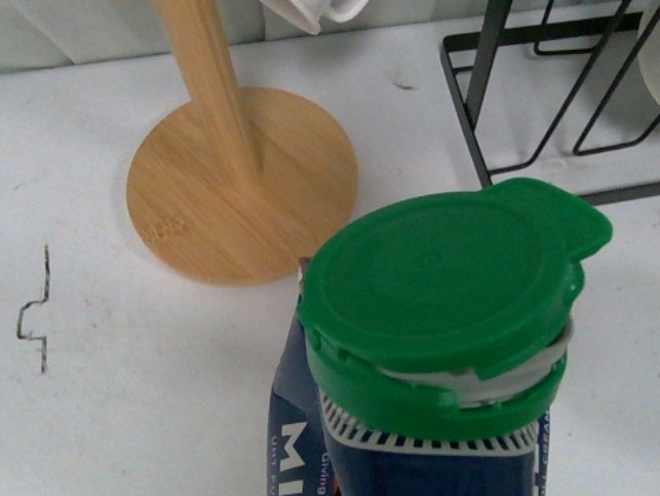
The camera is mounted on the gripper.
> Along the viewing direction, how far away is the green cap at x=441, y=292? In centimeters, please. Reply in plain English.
Close to 6.3 centimetres.
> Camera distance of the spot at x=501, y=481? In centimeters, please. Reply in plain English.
5.7 centimetres.
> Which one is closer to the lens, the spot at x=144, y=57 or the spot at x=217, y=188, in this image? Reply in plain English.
Looks like the spot at x=217, y=188.
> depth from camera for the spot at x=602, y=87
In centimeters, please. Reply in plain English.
Approximately 32.9 centimetres.
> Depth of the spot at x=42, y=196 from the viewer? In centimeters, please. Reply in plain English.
Estimated at 31.8 centimetres.
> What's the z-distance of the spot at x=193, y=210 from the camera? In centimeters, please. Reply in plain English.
It's about 29.4 centimetres away.
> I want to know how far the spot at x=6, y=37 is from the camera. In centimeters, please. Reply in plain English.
Looks like 32.4 centimetres.
